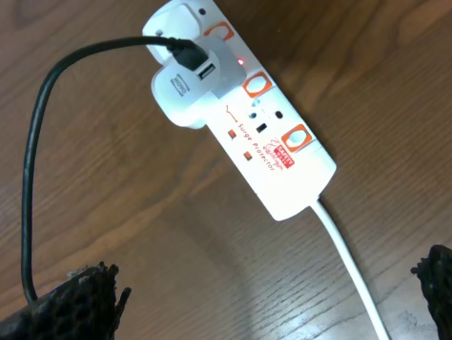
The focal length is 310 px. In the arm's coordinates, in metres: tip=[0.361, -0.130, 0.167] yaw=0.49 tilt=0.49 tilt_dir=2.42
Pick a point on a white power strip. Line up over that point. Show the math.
White power strip: at (225, 96)
Spot straight below the gripper: (297, 217)
Gap right in the picture ≈ -0.050 m
Gap up in the picture ≈ 0.095 m
Picture right, in the arm's axes = (cos(yaw), sin(yaw)) = (cos(0.49), sin(0.49)) = (0.882, 0.471)
Picture up, in the arm's axes = (-sin(yaw), cos(yaw)) = (-0.471, 0.882)
Move = gap right * picture right + gap up * picture up = -0.050 * (0.882, 0.471) + 0.095 * (-0.471, 0.882) = (-0.089, 0.060) m
New position = tip + move = (0.361, -0.130) + (-0.089, 0.060) = (0.272, -0.070) m
Distance to move = sqrt((-0.089)^2 + 0.060^2) = 0.107 m
Lined up before the move (within 0.02 m)? 0.107 >= 0.02, so no
